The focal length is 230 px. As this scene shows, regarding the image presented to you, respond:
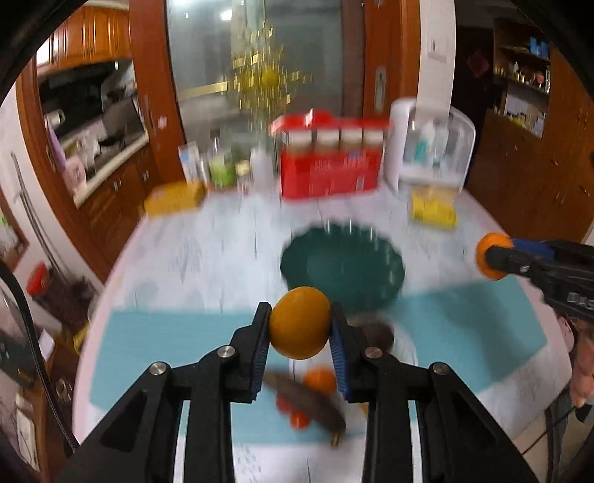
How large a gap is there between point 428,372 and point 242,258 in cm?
43.7

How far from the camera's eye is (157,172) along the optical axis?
171.5cm

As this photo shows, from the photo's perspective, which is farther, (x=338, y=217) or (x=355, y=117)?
(x=355, y=117)

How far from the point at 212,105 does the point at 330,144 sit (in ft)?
1.325

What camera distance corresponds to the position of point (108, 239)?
1.087 m

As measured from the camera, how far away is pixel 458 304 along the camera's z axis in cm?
36.0

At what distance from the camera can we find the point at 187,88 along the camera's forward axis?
1.681 ft

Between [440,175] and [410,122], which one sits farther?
[440,175]

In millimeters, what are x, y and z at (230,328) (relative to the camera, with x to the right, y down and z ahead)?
(-109, 128, 355)

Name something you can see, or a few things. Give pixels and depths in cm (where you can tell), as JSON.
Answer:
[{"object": "clear-lidded white container", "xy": [431, 148]}, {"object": "yellow-orange citrus fruit", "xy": [299, 322], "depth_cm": 9.8}, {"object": "teal placemat", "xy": [167, 342], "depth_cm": 33.2}]

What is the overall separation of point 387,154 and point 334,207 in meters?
0.254

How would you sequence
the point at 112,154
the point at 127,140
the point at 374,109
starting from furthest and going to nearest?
1. the point at 127,140
2. the point at 112,154
3. the point at 374,109

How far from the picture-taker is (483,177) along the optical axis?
157.7 centimetres

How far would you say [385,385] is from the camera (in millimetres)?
58

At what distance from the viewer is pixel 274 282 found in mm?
423

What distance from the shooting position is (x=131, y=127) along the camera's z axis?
1404 millimetres

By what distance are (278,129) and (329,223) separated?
0.244 m

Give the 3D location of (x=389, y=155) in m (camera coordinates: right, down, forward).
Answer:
(0.276, -0.283, 0.589)
